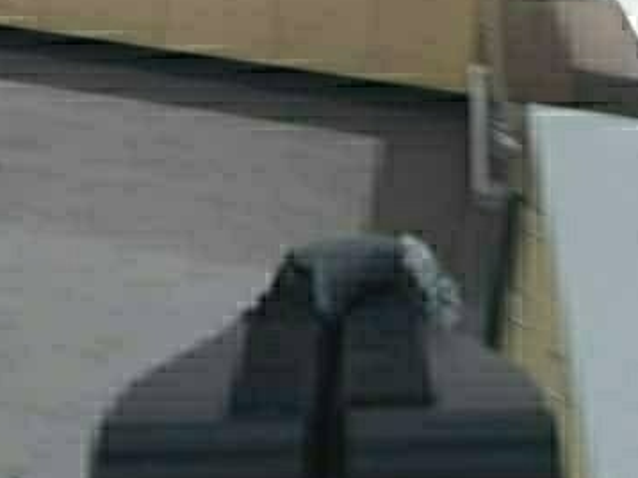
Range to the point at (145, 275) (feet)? It's about 8.9 ft away.
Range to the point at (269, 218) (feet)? It's about 9.9 ft away.
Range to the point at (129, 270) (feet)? It's about 9.0 ft away.
